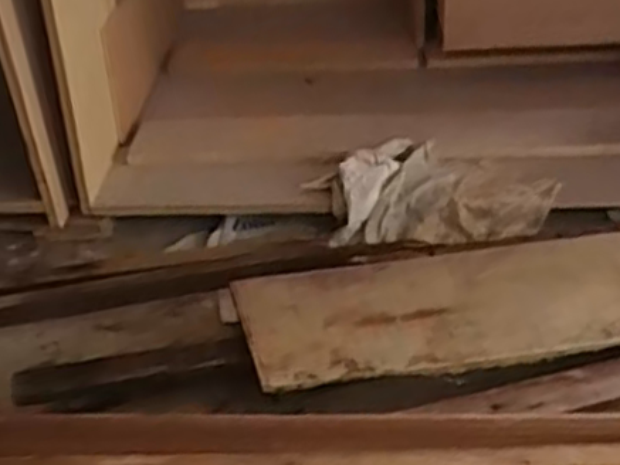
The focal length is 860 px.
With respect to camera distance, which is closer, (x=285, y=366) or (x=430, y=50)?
(x=285, y=366)

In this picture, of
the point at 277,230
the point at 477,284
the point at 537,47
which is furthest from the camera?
the point at 537,47

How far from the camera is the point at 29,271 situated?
1052mm

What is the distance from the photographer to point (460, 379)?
0.844m

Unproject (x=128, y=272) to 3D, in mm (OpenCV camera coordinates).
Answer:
(-218, 49, 1027)

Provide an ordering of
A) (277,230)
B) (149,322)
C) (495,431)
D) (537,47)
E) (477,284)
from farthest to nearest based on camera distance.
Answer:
(537,47) > (277,230) > (149,322) > (477,284) > (495,431)

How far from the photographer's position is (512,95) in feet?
4.274

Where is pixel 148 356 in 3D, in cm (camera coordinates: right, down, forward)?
(-16.1, 12.3, 85.2)

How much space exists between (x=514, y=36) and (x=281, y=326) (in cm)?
74.4

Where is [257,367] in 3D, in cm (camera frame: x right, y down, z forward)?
(-5.1, 13.2, 83.6)

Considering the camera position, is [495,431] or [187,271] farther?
[187,271]

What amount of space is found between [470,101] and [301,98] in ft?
0.869

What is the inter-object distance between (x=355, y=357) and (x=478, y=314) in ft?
0.463

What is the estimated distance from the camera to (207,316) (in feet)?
3.279

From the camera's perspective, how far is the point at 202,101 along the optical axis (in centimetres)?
128.6

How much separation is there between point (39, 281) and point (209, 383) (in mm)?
303

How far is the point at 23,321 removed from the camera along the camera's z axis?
99.7 centimetres

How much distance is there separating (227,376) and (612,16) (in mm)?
903

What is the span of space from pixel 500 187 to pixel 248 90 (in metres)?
0.439

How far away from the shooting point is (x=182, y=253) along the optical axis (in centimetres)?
106.2

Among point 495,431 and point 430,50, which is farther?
point 430,50

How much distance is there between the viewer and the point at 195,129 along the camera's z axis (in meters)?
1.215

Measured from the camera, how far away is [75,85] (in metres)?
1.160
